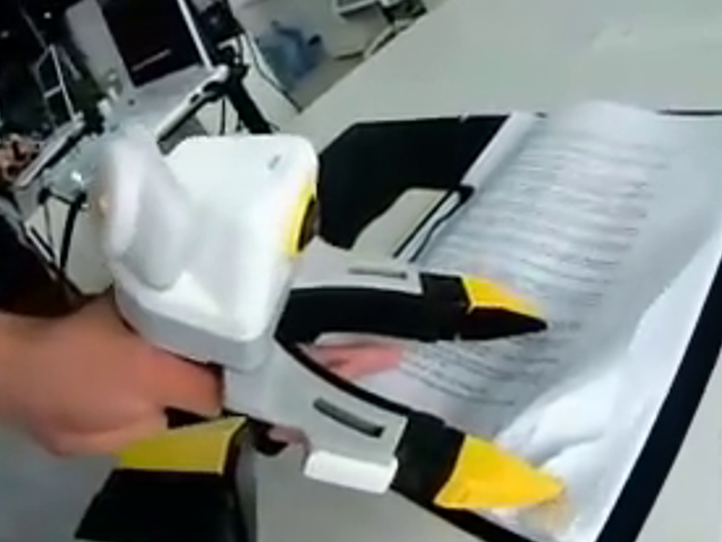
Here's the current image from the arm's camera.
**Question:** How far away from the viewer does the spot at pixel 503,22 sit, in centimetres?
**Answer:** 69 cm

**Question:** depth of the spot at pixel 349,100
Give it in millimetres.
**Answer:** 736 mm

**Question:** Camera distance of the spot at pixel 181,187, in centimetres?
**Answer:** 17 cm

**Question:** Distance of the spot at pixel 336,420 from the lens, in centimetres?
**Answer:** 19 cm

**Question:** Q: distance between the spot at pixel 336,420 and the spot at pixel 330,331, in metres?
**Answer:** 0.06 m

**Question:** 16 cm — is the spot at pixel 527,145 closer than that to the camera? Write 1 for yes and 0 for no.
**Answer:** 0

